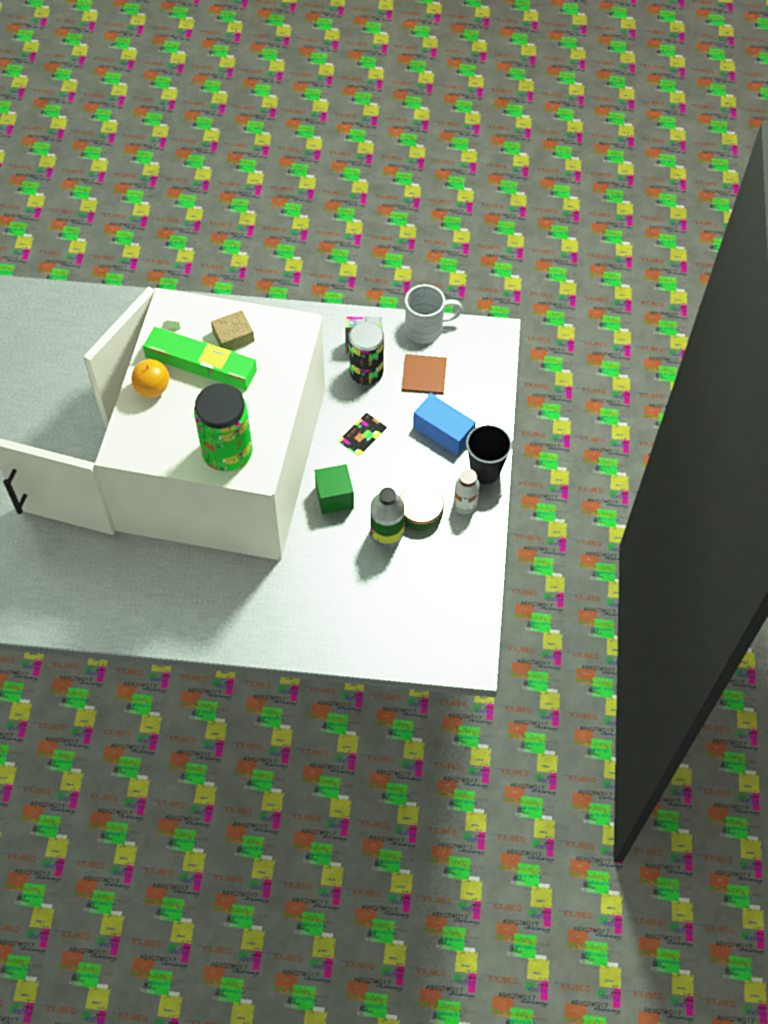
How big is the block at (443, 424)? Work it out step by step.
Actual span ≈ 11.1 cm
Endpoints: (417, 407), (466, 438)
Span in pixels = √((466 - 417)² + (438 - 407)²) = 58 px
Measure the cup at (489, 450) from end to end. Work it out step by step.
Actual span ≈ 10.8 cm
Endpoints: (489, 424), (489, 483)
Span in pixels = 483 - 424 = 59 px
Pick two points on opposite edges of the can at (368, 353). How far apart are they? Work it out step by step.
Actual span ≈ 6.3 cm
Endpoints: (349, 353), (383, 353)
Span in pixels = 383 - 349 = 34 px
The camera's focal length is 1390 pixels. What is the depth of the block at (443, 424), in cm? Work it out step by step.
Distance from the camera = focal length · actual span / span in pixels = 1390 · 11.1 / 58 = 266.0 cm
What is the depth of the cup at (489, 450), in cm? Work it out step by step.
Distance from the camera = focal length · actual span / span in pixels = 1390 · 10.8 / 59 = 254.4 cm
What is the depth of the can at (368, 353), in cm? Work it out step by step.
Distance from the camera = focal length · actual span / span in pixels = 1390 · 6.3 / 34 = 257.6 cm
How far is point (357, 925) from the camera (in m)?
3.07
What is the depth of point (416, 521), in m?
2.49
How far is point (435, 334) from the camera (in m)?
2.71
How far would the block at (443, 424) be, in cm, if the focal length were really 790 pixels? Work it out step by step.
Distance from the camera = focal length · actual span / span in pixels = 790 · 11.1 / 58 = 151.2 cm
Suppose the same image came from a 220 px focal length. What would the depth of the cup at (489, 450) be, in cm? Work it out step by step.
Distance from the camera = focal length · actual span / span in pixels = 220 · 10.8 / 59 = 40.3 cm
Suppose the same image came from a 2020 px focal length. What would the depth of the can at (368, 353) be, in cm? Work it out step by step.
Distance from the camera = focal length · actual span / span in pixels = 2020 · 6.3 / 34 = 374.3 cm
